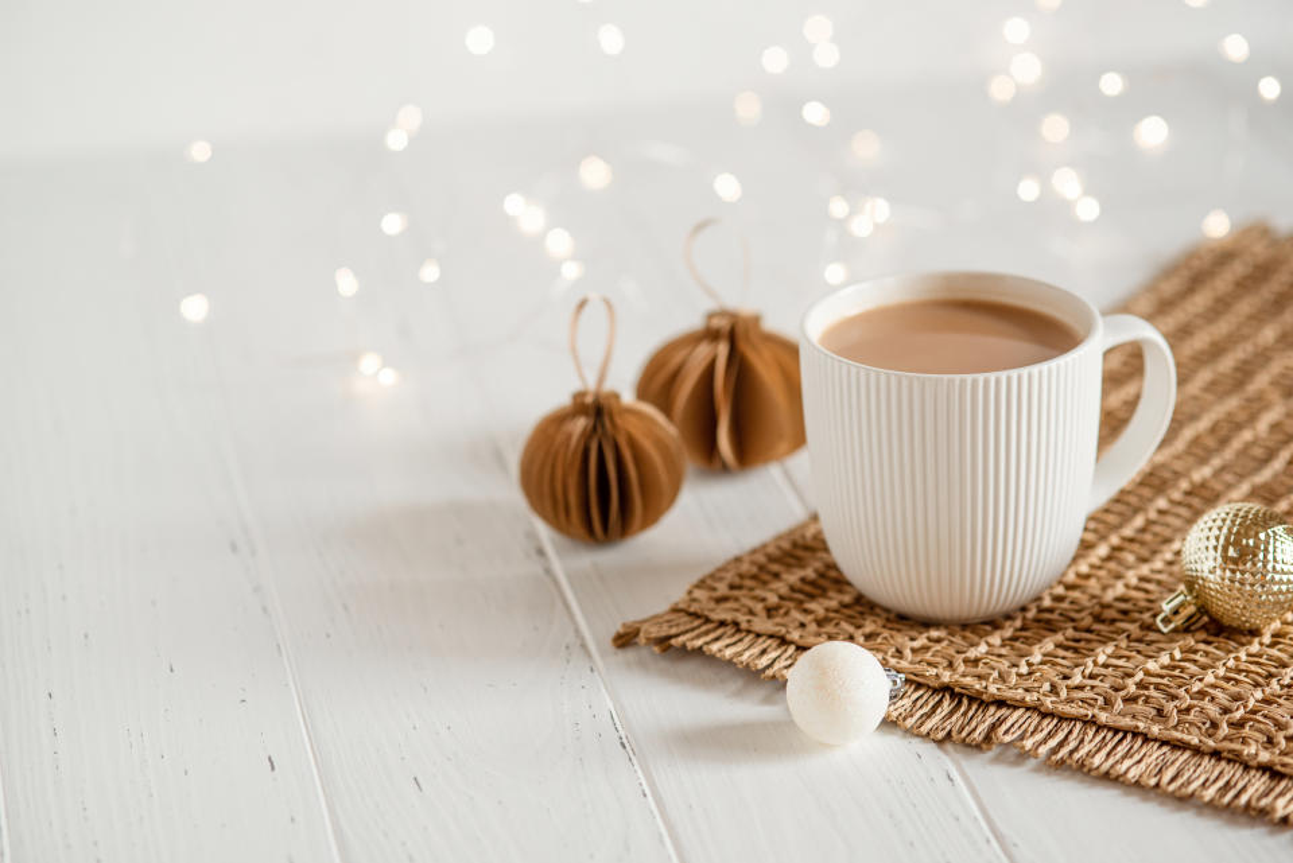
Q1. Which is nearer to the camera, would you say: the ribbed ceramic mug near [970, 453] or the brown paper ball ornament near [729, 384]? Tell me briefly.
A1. Looks like the ribbed ceramic mug.

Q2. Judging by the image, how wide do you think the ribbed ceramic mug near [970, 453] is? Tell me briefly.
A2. Close to 115 millimetres.

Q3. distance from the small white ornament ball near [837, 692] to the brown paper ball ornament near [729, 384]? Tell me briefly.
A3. Looks like 167 millimetres.

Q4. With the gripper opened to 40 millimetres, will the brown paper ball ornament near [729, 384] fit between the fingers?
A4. no

